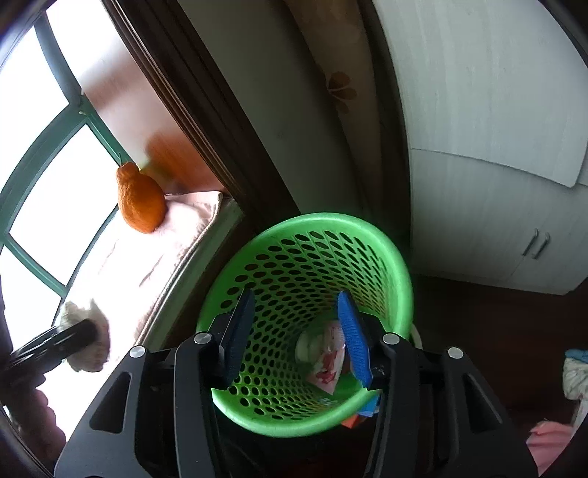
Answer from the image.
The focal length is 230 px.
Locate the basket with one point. (331, 219)
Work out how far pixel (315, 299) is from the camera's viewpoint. Looks like 42.1cm.
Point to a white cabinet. (478, 184)
